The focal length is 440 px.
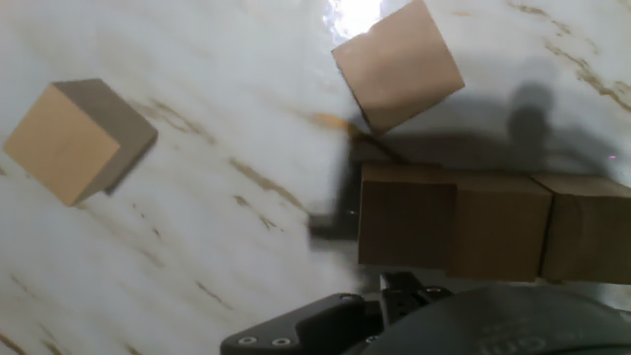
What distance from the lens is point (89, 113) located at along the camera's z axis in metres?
0.286

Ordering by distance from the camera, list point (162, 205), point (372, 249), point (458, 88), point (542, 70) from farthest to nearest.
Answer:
point (162, 205) → point (542, 70) → point (372, 249) → point (458, 88)

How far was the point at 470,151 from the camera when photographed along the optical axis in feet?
1.081

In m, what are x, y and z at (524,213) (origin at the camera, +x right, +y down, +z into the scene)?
(0.126, 0.021, 0.279)

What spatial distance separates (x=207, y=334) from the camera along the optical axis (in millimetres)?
385

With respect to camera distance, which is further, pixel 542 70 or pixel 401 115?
pixel 542 70

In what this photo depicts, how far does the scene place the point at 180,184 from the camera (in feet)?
1.155

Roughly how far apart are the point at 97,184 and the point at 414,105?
0.222 meters

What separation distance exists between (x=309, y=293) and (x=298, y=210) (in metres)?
0.072

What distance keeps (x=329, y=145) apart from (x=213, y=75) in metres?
0.100

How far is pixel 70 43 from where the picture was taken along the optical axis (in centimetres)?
33.1

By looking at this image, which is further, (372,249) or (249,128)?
(249,128)

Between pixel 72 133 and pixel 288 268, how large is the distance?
0.184 metres

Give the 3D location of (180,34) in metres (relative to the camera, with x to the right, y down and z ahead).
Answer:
(-0.102, -0.105, 0.324)

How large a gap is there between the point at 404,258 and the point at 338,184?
0.270 ft

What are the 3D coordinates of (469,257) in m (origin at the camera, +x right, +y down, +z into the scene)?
(0.095, 0.051, 0.288)

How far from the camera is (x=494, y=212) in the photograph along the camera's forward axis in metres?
0.280

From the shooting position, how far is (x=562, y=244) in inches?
11.05

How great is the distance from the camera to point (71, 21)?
327 mm

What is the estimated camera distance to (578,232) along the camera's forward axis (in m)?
0.278

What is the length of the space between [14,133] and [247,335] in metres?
0.265

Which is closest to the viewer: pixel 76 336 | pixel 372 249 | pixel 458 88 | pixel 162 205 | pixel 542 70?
pixel 458 88

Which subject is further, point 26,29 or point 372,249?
point 26,29
